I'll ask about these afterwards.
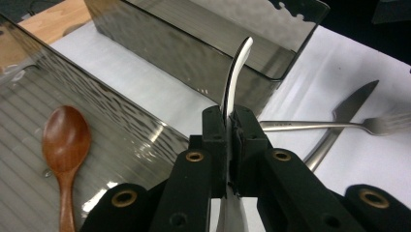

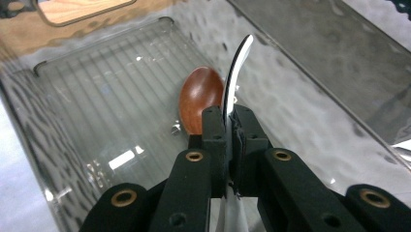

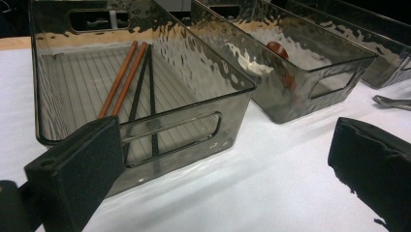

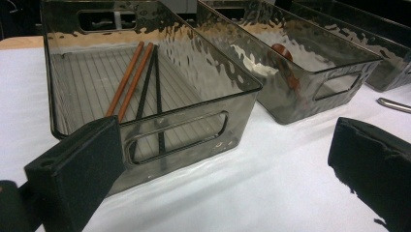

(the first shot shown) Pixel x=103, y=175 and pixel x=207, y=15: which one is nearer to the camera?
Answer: Pixel x=103, y=175 is nearer.
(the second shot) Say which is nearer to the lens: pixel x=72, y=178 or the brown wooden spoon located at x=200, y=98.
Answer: pixel x=72, y=178
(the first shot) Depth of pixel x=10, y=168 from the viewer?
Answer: Somewhere near 7.6 inches.
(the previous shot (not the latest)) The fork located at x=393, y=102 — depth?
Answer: Its depth is about 13.0 inches.
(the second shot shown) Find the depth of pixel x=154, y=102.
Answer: The camera is 7.7 inches from pixel x=154, y=102.
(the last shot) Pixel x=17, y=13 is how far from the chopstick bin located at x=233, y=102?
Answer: The distance is about 68.7 inches.
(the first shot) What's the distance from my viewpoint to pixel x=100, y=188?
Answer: It's 7.6 inches away.
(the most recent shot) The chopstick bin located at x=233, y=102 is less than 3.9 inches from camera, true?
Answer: No.
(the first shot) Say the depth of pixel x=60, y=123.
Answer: Estimated at 7.6 inches.
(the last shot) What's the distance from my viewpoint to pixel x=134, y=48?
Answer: Estimated at 14.1 inches.
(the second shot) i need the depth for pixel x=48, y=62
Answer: The camera is 7.8 inches from pixel x=48, y=62.
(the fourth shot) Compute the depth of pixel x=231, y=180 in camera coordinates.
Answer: I'd estimate 7.8 inches.
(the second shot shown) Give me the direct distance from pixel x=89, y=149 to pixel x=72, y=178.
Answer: Straight line: 2.1 inches.
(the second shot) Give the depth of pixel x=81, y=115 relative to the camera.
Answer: Around 7.1 inches.
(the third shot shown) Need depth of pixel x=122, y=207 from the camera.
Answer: About 6.5 inches from the camera.
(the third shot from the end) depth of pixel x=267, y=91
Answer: I'd say 7.0 inches.
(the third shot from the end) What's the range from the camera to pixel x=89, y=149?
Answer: Pixel x=89, y=149 sits about 6.7 inches away.
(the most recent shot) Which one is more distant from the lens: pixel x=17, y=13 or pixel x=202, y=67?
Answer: Pixel x=17, y=13 is farther.
